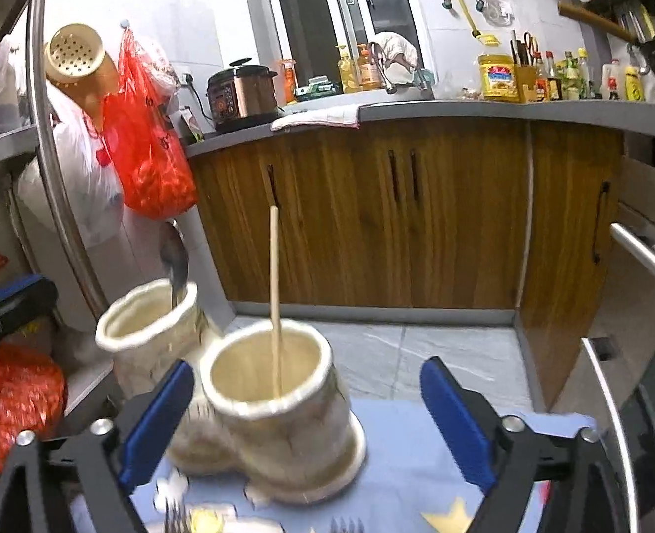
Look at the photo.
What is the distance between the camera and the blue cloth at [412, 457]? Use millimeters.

200 millimeters.

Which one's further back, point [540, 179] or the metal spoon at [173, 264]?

Point [540, 179].

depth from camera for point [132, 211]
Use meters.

0.837 meters.

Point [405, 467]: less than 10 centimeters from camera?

No.

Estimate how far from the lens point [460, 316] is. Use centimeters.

104.4 centimeters.

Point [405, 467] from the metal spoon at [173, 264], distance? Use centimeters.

23.0 centimeters.

